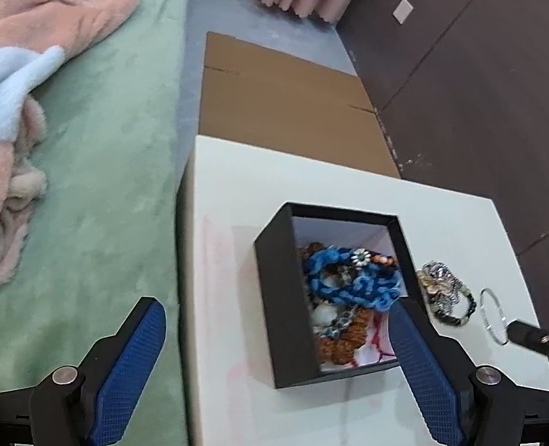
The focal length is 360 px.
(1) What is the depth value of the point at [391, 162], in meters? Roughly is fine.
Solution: Approximately 1.18 meters.
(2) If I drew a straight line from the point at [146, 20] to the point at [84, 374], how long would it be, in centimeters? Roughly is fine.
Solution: Just about 44 centimeters.
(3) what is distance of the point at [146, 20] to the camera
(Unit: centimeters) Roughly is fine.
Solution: The camera is 39 centimeters from the point at [146, 20].
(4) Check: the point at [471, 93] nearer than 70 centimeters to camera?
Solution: nope
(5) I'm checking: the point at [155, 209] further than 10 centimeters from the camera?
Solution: yep
